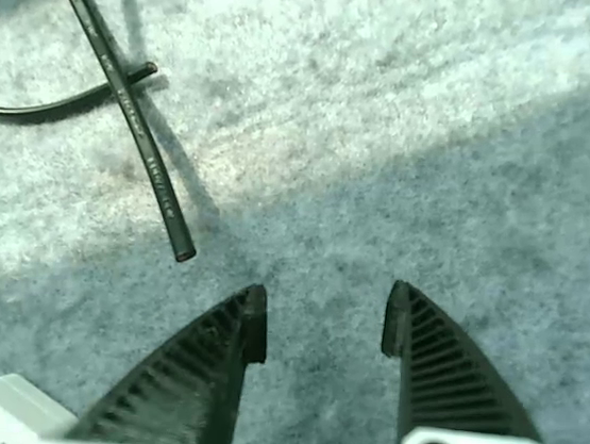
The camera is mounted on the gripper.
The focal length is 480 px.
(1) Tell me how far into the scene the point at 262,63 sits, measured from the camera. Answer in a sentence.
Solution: The point at 262,63 is at a depth of 14.9 centimeters.
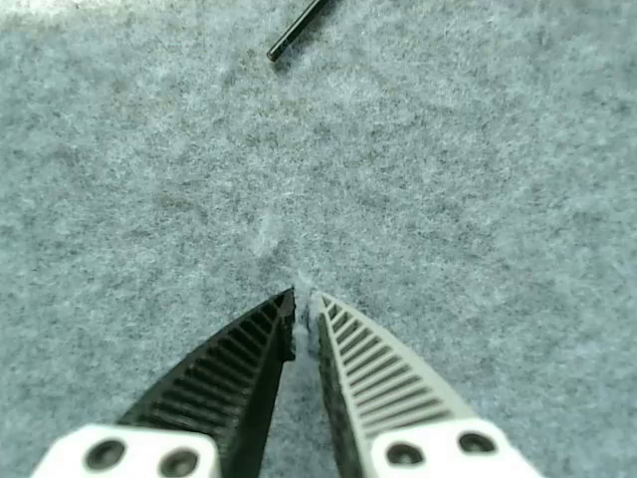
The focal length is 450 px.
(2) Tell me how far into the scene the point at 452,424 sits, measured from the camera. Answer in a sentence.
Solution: The point at 452,424 is at a depth of 7.7 centimeters.
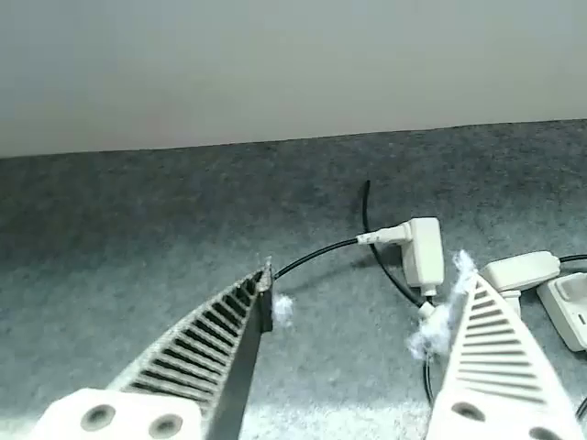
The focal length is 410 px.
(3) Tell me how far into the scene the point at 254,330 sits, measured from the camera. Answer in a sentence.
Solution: The point at 254,330 is at a depth of 11.4 centimeters.
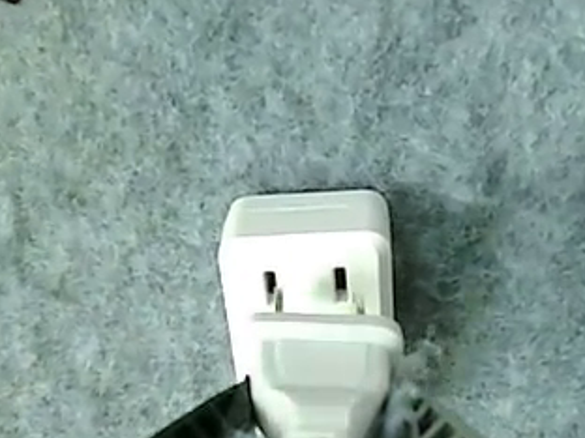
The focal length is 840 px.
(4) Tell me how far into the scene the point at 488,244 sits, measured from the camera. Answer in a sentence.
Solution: The point at 488,244 is at a depth of 16.2 centimeters.
